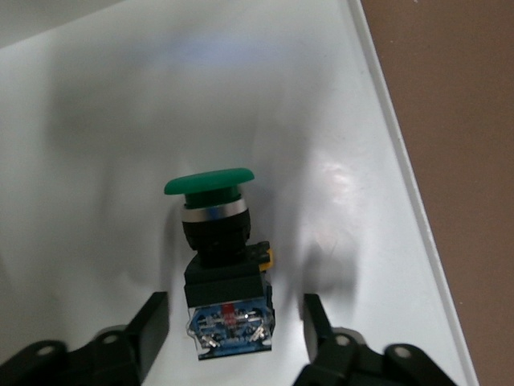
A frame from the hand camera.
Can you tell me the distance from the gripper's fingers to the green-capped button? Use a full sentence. The distance from the fingertips to the green-capped button is 7.4cm.
